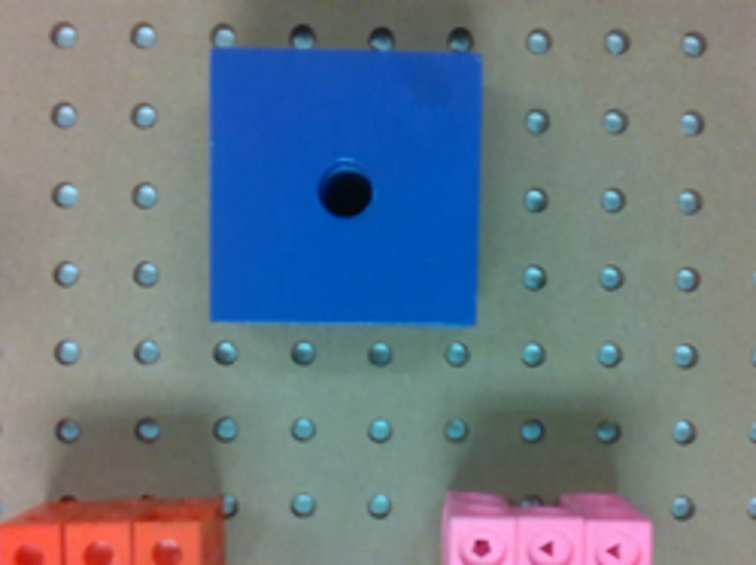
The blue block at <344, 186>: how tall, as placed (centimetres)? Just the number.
3.1
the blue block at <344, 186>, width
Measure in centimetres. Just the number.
7.8
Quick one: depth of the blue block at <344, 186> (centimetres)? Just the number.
29.1
